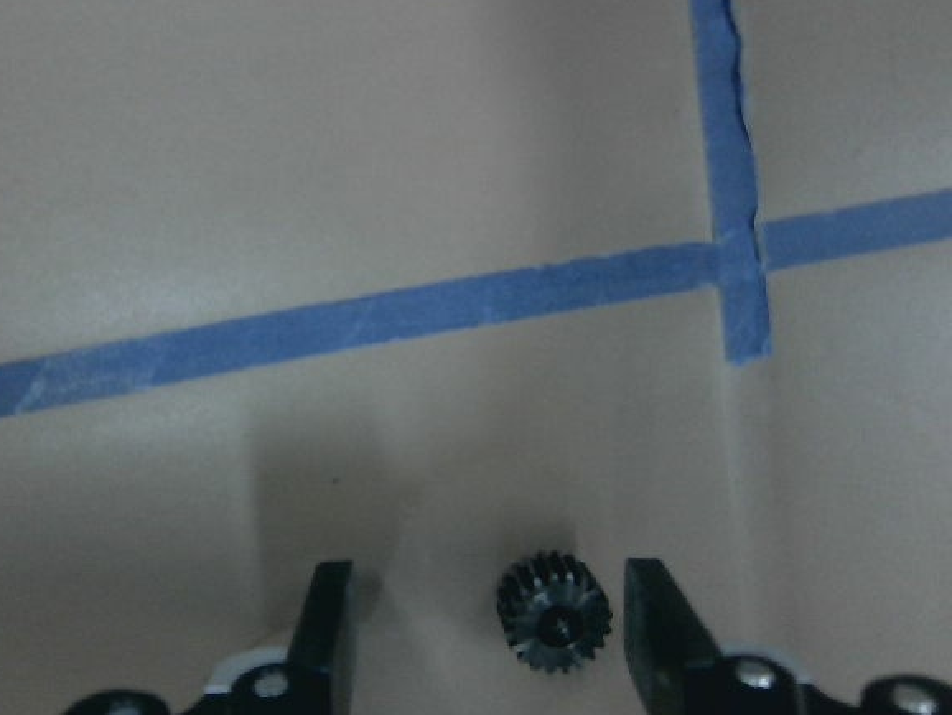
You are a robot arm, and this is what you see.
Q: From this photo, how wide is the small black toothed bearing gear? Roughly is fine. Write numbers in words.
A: two centimetres
